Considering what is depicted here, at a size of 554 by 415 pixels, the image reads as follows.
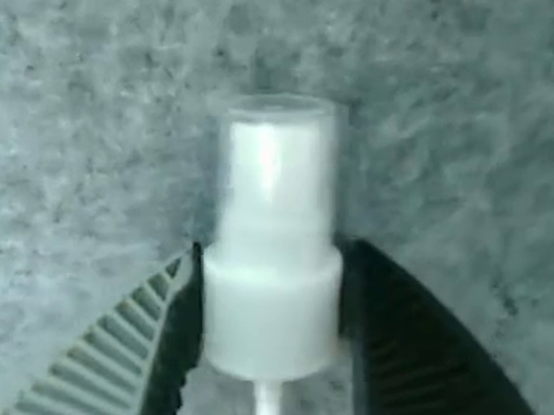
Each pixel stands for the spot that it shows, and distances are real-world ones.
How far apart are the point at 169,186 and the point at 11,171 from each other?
2.8 cm

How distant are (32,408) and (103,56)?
5.8 cm

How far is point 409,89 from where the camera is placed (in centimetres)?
11.8

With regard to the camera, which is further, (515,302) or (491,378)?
(515,302)

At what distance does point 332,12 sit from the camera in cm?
11.4

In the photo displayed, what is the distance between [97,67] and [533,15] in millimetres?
74

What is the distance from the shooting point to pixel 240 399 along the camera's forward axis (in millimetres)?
140

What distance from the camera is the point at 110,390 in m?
0.095

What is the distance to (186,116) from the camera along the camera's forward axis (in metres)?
0.120

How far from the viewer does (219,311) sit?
117 millimetres

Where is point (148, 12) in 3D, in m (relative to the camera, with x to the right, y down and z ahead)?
(-0.021, -0.033, 0.114)

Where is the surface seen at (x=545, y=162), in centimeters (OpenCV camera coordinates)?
(4.8, -0.8, 12.2)

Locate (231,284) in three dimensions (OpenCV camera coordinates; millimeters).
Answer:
(-8, 13, 114)

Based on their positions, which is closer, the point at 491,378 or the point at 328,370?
the point at 491,378

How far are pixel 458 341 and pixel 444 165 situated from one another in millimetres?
35

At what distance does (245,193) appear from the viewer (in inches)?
4.38

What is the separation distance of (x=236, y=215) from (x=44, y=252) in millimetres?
40

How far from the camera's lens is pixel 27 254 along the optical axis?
0.128 meters

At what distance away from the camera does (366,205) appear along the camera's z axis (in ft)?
0.413

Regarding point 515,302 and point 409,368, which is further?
point 515,302
